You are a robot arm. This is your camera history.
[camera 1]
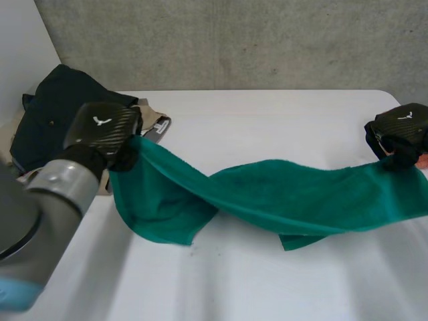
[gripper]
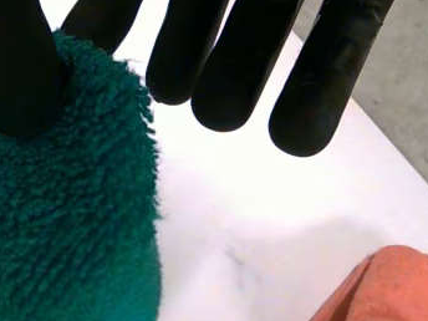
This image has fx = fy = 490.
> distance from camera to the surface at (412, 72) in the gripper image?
0.636 m.
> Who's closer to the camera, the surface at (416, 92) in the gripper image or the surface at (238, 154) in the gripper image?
The surface at (238, 154) in the gripper image.
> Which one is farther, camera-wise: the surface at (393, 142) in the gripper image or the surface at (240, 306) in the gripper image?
The surface at (393, 142) in the gripper image.
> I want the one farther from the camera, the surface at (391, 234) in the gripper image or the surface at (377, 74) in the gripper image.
The surface at (377, 74) in the gripper image.
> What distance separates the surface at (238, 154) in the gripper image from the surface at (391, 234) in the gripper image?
0.201 m.
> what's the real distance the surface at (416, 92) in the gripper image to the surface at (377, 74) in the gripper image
0.051 m.
